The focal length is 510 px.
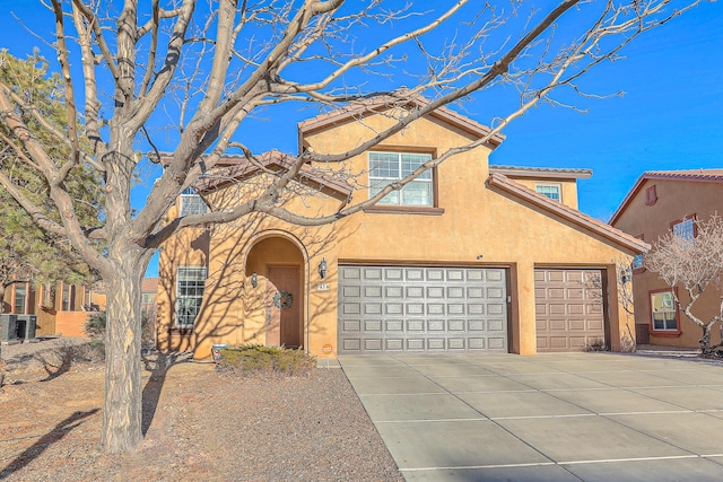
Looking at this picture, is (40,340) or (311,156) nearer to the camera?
(311,156)

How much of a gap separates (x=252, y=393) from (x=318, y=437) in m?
2.85

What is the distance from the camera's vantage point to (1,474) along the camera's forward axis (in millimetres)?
4832

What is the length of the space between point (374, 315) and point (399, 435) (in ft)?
26.0

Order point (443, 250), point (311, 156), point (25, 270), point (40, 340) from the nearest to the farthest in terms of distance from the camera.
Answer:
point (311, 156) < point (25, 270) < point (443, 250) < point (40, 340)

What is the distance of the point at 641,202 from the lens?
2228 cm

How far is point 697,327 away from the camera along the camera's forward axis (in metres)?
18.1

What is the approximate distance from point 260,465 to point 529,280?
36.3 ft

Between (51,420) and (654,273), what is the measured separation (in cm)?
2078

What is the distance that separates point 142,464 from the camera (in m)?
5.12

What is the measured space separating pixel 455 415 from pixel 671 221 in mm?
17200

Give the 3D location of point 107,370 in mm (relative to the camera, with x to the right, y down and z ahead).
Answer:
(-2732, 1399, 5465)

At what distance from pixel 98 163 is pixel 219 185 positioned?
6291 millimetres

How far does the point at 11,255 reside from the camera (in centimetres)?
970

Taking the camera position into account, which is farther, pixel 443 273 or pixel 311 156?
pixel 443 273

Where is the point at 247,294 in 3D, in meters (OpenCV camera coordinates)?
(-3.21, 1.50, 14.35)

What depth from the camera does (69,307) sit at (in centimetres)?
3706

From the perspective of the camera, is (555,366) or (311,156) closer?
(311,156)

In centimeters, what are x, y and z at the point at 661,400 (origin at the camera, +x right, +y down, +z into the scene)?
(475, 252, 803)

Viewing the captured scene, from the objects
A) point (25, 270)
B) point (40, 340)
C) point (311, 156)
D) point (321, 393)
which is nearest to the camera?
point (311, 156)

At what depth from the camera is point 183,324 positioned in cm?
1429

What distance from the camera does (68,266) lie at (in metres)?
10.6

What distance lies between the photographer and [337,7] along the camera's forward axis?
493 centimetres
